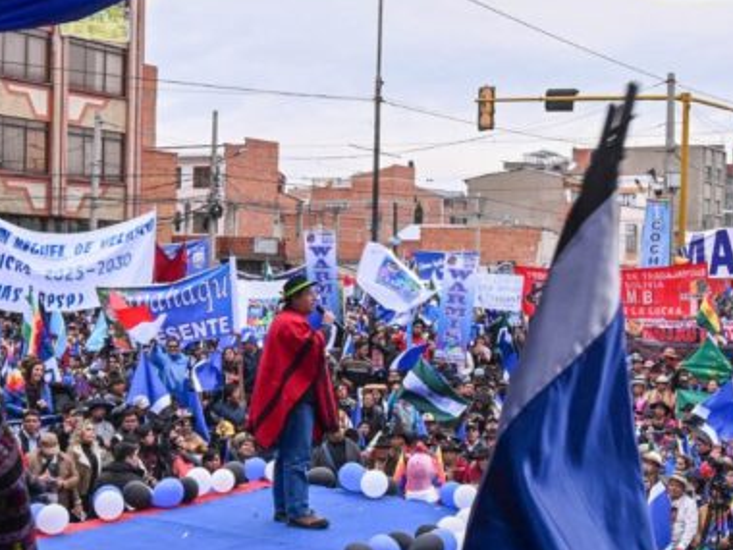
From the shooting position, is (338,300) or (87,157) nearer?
(338,300)

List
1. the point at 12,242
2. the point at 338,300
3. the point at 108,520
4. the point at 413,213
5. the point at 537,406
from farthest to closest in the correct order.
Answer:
the point at 413,213 → the point at 338,300 → the point at 12,242 → the point at 108,520 → the point at 537,406

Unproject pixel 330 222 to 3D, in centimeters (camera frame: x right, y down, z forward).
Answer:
(-192, -280, 6392)

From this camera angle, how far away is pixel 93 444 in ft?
40.3

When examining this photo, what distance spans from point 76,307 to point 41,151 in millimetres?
26101

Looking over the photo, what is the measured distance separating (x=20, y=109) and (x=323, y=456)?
27448mm

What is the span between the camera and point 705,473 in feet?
42.3

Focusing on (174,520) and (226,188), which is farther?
(226,188)

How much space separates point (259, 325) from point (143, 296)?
24.3 ft

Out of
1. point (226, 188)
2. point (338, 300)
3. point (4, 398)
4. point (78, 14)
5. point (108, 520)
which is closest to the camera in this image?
point (78, 14)

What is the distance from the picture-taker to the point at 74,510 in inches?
401

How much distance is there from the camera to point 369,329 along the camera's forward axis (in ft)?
88.1

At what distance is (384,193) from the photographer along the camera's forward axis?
69319mm

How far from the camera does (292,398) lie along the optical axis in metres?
7.64

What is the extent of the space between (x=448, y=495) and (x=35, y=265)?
534 centimetres

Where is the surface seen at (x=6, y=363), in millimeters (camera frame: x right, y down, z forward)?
(-5443, 1349, 17948)

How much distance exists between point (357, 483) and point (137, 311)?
5.54 meters

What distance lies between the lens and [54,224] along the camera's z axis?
37.7 meters

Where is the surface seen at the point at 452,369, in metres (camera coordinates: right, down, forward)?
(1.36, 1.50, 18.64)

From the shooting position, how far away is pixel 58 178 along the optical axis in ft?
123

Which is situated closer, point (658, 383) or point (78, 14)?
point (78, 14)

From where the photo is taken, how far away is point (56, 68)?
37142 mm

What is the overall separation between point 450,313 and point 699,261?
4.35 m
